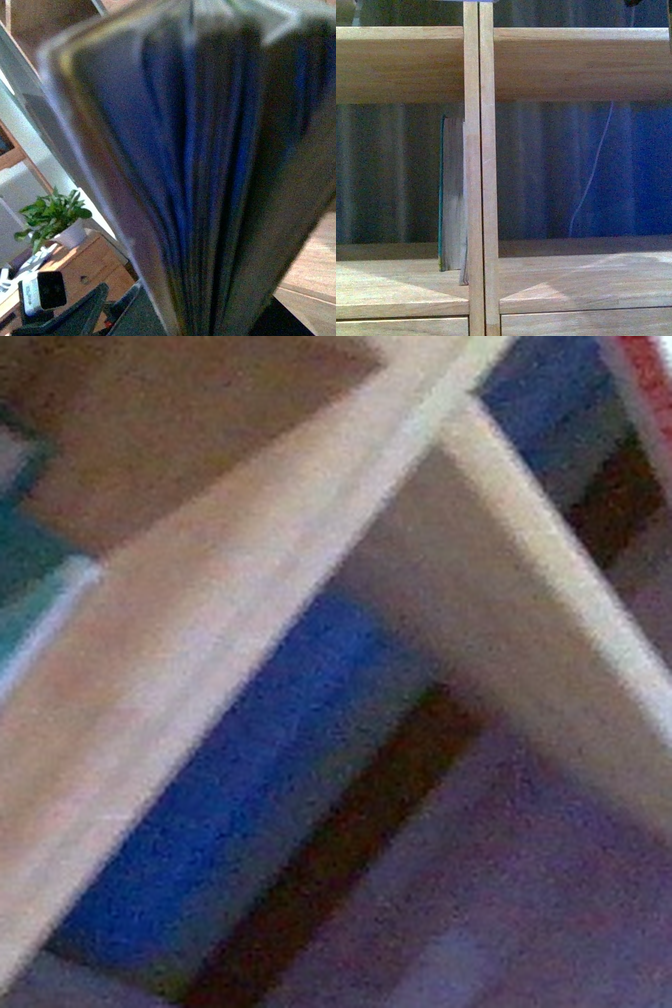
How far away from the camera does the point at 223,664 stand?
1.174ft

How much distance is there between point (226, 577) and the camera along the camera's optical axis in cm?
35.2

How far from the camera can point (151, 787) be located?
0.357 m

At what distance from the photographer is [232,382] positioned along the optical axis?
1.263 feet

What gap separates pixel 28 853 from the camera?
13.44 inches

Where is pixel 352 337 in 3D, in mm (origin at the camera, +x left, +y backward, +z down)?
(-4, -349, -95)

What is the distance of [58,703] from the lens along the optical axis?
0.355 metres

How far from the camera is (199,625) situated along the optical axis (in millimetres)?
351

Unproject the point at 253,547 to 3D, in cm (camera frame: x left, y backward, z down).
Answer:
(2.5, -35.2, -3.6)

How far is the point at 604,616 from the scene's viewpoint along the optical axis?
48.3 cm

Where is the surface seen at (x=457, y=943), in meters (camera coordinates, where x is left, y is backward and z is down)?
(-0.089, -0.918, 0.204)

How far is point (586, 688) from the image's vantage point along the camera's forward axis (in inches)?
23.03
